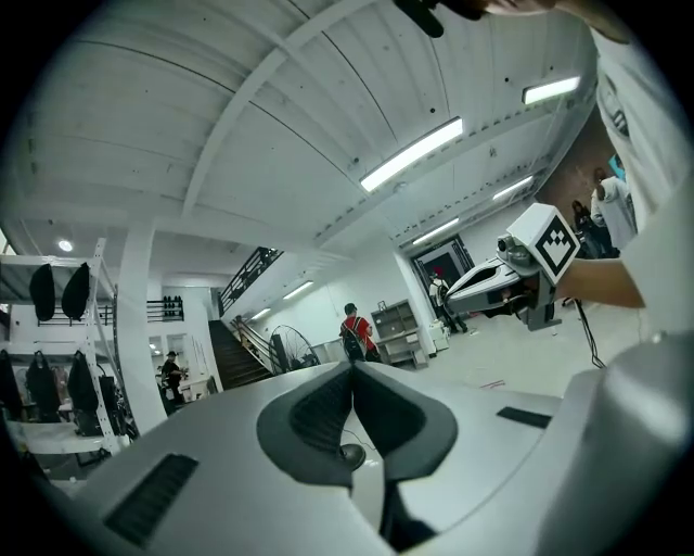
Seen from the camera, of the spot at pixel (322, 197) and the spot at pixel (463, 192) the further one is the spot at pixel (463, 192).
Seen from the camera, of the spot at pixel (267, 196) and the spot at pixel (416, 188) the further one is the spot at pixel (416, 188).
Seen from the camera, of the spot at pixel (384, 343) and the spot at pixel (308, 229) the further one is the spot at pixel (384, 343).
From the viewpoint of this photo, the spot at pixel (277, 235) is 229 cm away.
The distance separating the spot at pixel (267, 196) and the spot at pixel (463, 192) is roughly 385 cm.
